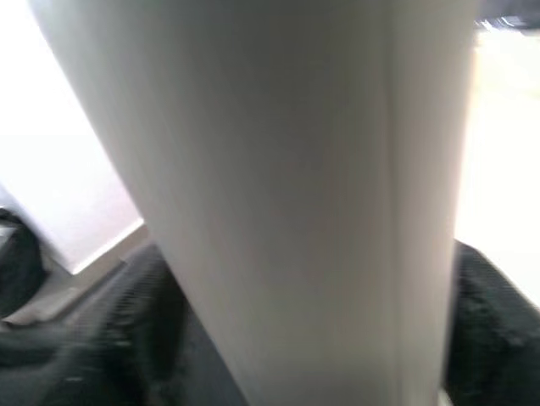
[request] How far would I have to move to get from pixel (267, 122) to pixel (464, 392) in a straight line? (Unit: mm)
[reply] 60 millimetres
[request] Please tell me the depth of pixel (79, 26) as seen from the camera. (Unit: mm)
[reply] 43 millimetres
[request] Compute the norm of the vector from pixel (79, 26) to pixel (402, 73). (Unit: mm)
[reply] 41 millimetres
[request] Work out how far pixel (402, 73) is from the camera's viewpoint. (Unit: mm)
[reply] 43 millimetres
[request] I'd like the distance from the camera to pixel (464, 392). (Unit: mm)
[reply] 63 millimetres
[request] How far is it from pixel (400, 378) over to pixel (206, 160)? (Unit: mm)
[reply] 51 millimetres
